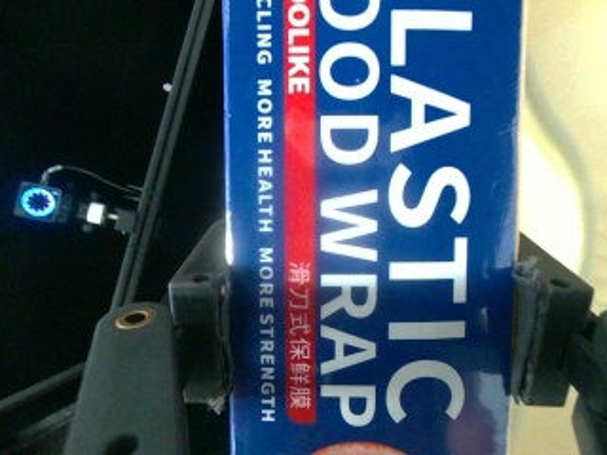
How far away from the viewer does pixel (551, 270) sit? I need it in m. 0.075m.
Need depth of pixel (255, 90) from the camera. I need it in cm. 7.4cm.
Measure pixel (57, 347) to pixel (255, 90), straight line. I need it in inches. 39.9in.
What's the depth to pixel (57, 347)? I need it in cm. 89.9cm.
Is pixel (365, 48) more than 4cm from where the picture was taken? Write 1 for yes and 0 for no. 1
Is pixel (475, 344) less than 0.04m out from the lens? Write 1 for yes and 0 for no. 0
